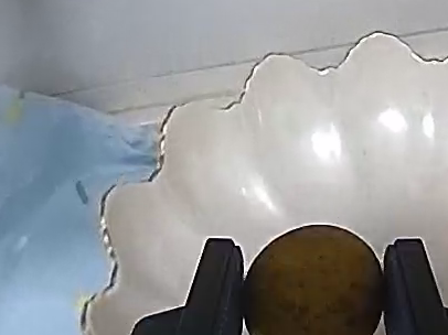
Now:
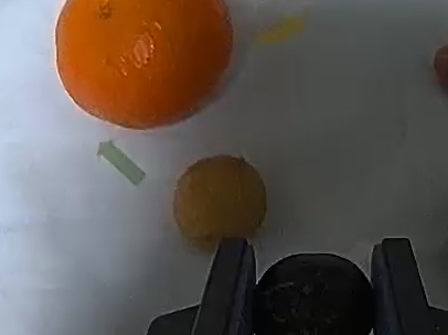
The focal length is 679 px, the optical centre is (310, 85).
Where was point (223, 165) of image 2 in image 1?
out of view
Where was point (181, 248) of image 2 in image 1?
out of view
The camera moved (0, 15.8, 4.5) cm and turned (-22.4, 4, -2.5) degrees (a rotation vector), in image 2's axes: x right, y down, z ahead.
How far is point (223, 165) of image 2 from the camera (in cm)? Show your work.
Match in image 1: out of view, so can't triangulate
Depth ≈ 15.5 cm
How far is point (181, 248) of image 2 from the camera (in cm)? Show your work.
Match in image 1: out of view, so can't triangulate
Depth ≈ 15.9 cm
